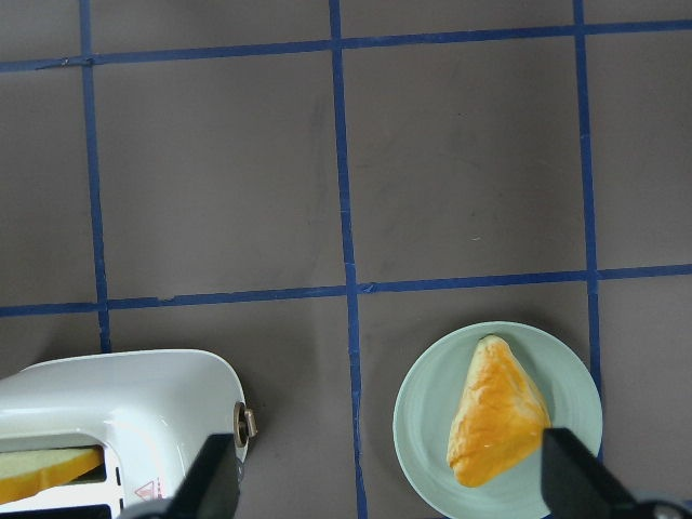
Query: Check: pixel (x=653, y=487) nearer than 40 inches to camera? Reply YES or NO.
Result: YES.
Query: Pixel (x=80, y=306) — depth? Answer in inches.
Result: 19 inches.
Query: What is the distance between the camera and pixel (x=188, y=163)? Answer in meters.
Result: 0.49 meters.
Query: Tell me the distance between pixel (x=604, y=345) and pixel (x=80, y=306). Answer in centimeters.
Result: 52 centimeters.
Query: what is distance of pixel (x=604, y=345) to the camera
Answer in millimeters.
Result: 498 millimeters.
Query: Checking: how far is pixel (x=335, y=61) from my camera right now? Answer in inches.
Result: 19 inches.
